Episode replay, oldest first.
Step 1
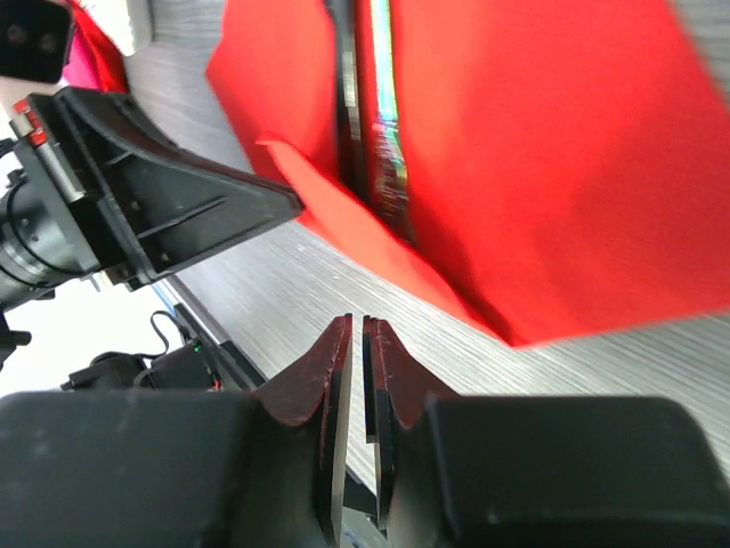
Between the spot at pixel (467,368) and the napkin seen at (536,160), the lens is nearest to the napkin seen at (536,160).
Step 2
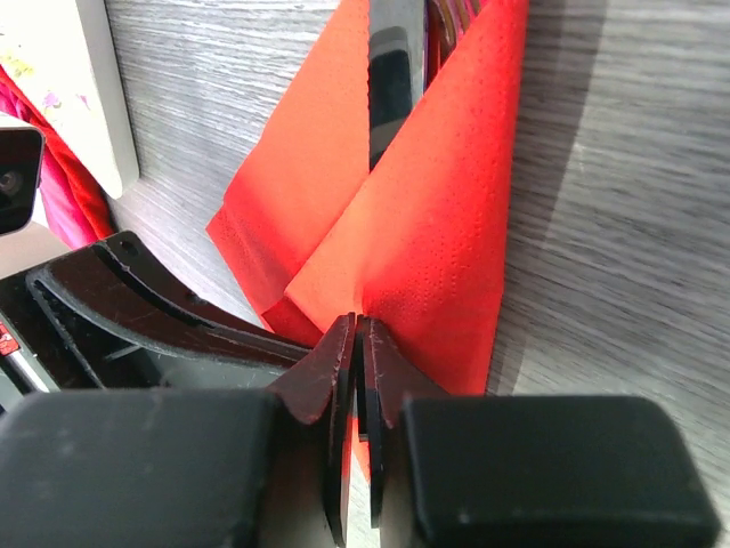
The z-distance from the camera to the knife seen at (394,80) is 10.2cm.
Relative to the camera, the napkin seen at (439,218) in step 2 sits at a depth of 10.5cm.
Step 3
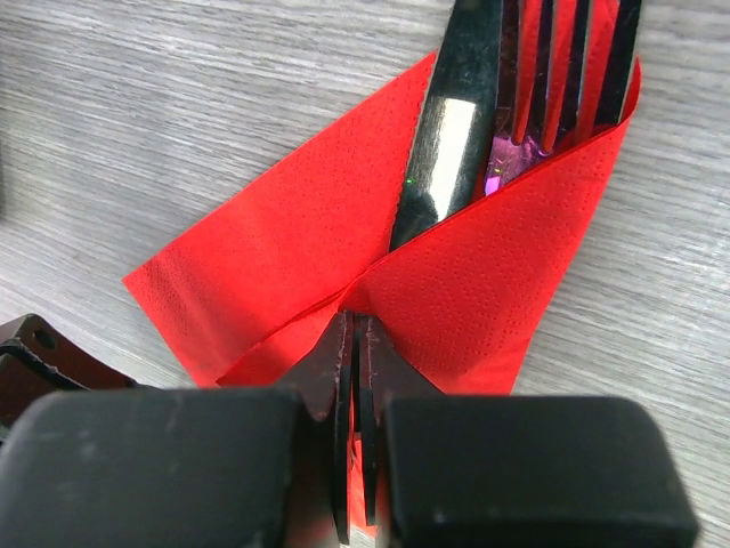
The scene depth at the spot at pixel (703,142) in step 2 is 7.2cm.
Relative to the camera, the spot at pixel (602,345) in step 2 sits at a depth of 10.1cm.
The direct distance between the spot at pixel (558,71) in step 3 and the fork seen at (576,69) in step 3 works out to 0.4cm.
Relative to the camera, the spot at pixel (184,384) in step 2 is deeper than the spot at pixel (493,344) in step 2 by 4.5cm.
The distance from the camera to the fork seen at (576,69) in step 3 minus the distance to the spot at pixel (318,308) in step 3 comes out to -6.4cm.
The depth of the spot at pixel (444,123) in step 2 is 9.4cm.
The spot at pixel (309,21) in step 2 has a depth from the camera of 12.1cm.
